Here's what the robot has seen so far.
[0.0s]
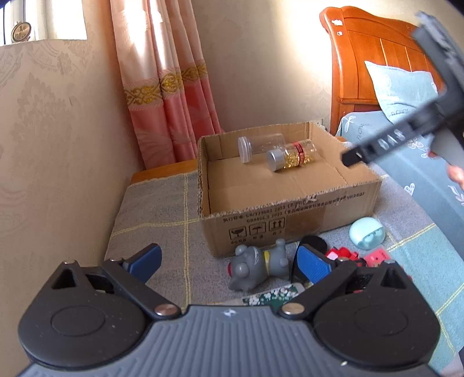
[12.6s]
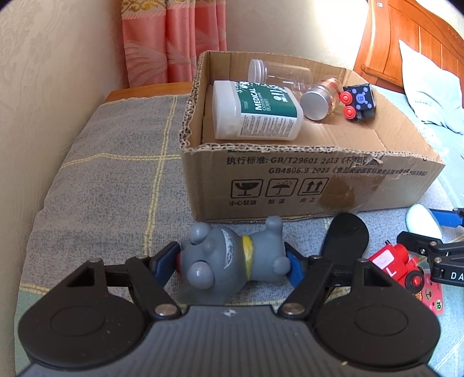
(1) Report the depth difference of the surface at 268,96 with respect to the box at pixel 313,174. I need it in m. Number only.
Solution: 0.057
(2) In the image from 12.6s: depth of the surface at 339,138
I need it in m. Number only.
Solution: 0.231
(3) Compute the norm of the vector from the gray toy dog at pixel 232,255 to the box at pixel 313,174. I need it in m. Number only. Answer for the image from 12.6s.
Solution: 0.073
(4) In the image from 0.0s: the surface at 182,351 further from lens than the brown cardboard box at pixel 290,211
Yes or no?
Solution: No
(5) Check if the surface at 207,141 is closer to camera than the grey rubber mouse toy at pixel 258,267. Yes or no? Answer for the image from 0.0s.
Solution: No
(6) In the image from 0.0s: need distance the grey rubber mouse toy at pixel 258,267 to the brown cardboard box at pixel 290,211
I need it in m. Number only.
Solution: 0.075
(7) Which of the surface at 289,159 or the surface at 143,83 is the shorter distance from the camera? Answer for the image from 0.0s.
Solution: surface at 289,159
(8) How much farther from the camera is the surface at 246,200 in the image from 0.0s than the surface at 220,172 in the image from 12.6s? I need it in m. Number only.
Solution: 0.211
